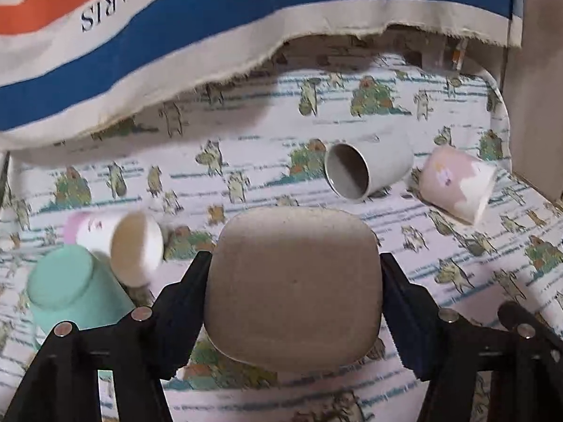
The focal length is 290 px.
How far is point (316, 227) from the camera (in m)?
0.103
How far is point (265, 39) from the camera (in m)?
0.288
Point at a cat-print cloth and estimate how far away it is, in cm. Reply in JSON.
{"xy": [198, 159], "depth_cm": 40.3}
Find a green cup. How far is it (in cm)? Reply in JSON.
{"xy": [70, 284], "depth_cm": 15.3}
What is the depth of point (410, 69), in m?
0.444
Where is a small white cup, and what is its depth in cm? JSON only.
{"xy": [370, 159], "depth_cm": 34.7}
